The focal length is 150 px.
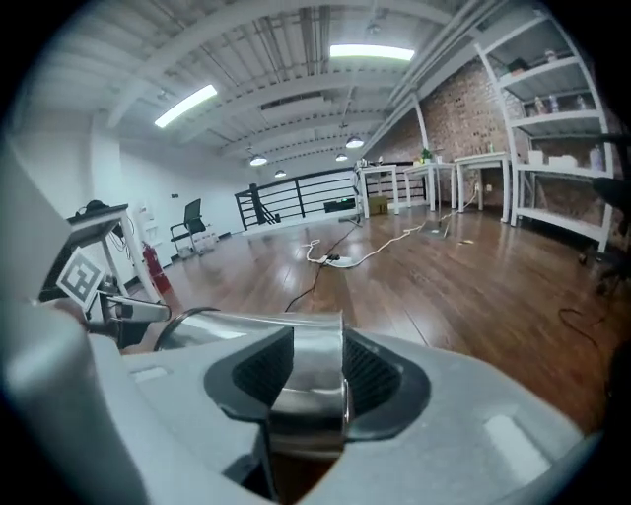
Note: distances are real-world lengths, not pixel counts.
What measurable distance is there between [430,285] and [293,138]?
6.025m

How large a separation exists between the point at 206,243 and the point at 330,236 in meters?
3.083

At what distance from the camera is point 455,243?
2.581 feet

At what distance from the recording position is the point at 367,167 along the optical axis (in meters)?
1.923

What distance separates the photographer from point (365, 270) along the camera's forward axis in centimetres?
73.8

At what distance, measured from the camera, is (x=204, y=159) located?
3116 mm

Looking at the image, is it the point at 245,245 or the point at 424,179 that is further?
the point at 424,179

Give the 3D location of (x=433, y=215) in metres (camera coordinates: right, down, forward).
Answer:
(1.498, -0.488, 1.620)

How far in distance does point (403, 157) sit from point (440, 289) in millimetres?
4465

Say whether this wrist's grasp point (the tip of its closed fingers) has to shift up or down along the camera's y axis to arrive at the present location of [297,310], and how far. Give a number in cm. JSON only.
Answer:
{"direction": "down", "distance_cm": 16.9}

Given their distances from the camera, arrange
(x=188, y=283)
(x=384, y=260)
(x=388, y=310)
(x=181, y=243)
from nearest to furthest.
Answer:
(x=388, y=310)
(x=384, y=260)
(x=188, y=283)
(x=181, y=243)

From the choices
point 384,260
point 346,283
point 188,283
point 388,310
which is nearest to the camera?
point 388,310

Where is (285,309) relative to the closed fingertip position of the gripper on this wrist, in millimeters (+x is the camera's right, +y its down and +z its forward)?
(-124, 173, 462)

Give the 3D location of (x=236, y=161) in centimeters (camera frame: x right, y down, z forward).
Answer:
(-302.4, -338.9, 456.6)

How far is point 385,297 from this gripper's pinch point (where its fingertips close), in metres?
0.499

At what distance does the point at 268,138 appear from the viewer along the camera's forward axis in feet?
11.890

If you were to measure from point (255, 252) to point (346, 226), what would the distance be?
3.784ft

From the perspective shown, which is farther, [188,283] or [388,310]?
[188,283]

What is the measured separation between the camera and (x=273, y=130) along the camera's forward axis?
3549 millimetres

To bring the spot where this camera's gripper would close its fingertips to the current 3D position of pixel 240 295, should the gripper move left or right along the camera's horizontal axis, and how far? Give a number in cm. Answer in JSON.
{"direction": "left", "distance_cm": 40.9}

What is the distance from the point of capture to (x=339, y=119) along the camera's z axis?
349.8 cm

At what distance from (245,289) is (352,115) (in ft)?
17.142

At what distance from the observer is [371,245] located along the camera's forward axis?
3.491 feet

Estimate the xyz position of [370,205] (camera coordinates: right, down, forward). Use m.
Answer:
(0.916, -0.833, 2.468)

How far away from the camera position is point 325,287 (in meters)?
0.666

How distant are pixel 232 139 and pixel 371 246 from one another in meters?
4.991

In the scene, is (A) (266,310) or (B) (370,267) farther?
(B) (370,267)
